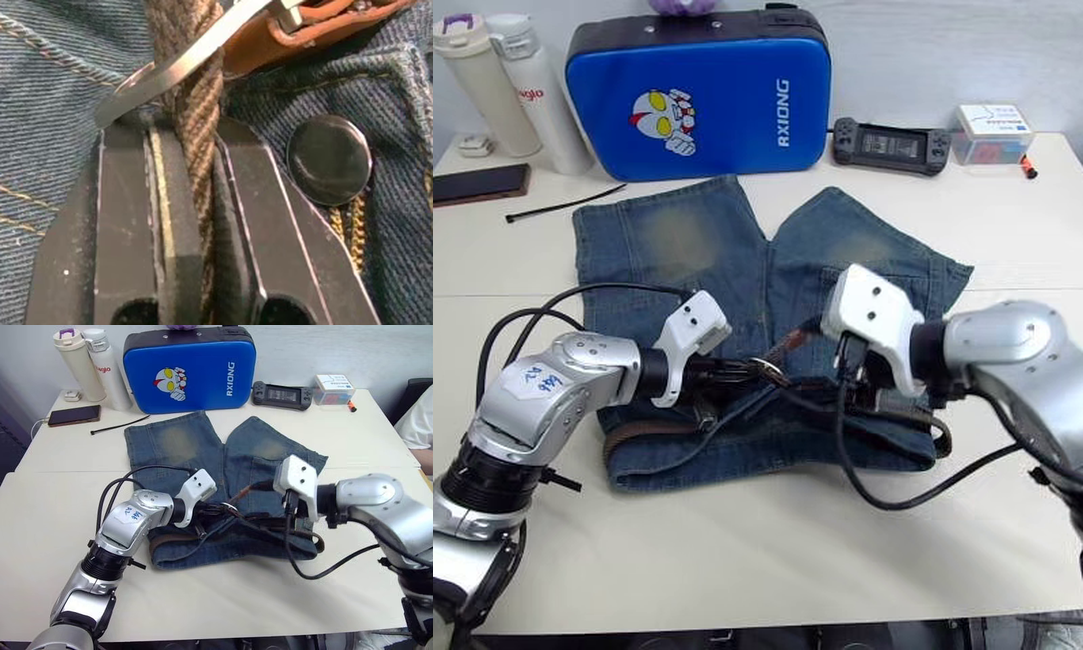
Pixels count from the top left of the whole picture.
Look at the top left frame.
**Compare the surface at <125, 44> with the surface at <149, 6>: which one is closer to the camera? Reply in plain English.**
Of the surface at <125, 44> and the surface at <149, 6>, the shallower in depth is the surface at <149, 6>.

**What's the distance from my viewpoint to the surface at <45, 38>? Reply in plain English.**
In camera coordinates, the surface at <45, 38> has a depth of 99 millimetres.

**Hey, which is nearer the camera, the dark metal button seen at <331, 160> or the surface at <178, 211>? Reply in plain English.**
Between the dark metal button seen at <331, 160> and the surface at <178, 211>, the one more in the foreground is the surface at <178, 211>.

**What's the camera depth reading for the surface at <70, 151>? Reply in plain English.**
The estimated depth of the surface at <70, 151> from the camera is 95 millimetres.

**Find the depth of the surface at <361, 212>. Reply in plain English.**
The distance from the camera to the surface at <361, 212> is 94 millimetres.

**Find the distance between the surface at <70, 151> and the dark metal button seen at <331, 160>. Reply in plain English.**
Going straight from the surface at <70, 151> to the dark metal button seen at <331, 160> covers 45 millimetres.

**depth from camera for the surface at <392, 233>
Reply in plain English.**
The distance between the lens and the surface at <392, 233> is 91 millimetres.

